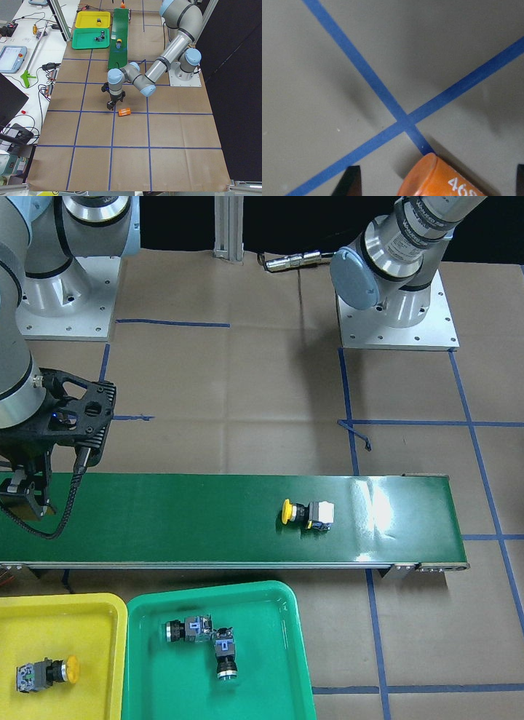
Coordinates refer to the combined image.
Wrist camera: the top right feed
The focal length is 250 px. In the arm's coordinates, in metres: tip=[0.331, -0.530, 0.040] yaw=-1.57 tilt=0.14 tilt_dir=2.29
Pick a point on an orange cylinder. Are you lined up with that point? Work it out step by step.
Orange cylinder: at (443, 187)
Going straight down, the gripper lands at: (441, 140)
Error right in the image: about 0.003 m
Error up in the image: about -0.018 m
Image right, in the arm's axes = (cos(yaw), sin(yaw)) = (cos(-1.57), sin(-1.57)) = (0.001, -1.000)
Image up, in the arm's axes = (-sin(yaw), cos(yaw)) = (1.000, 0.001)
Move = error right * image right + error up * image up = 0.003 * (0.001, -1.000) + (-0.018) * (1.000, 0.001) = (-0.018, -0.003) m
New position = tip + move = (0.331, -0.530) + (-0.018, -0.003) = (0.313, -0.533) m
Length of the move = sqrt((-0.018)^2 + (-0.003)^2) = 0.018 m
Lined up (within 0.02 m)? 0.018 < 0.02, so yes
